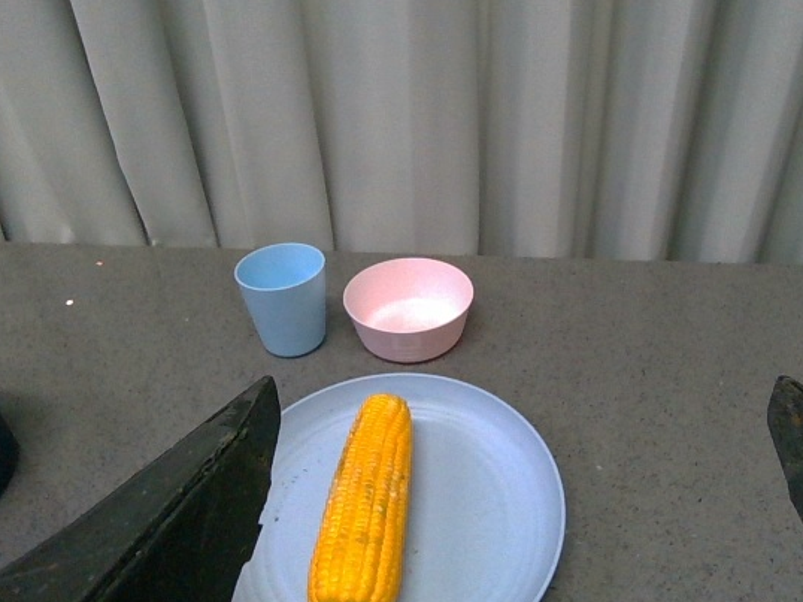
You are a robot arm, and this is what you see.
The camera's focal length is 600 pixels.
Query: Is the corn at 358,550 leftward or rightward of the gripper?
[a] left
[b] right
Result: [a] left
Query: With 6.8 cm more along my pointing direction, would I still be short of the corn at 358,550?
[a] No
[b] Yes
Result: [b] Yes
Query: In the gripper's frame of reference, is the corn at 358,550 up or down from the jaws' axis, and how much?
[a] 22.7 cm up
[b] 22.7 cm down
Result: [b] 22.7 cm down
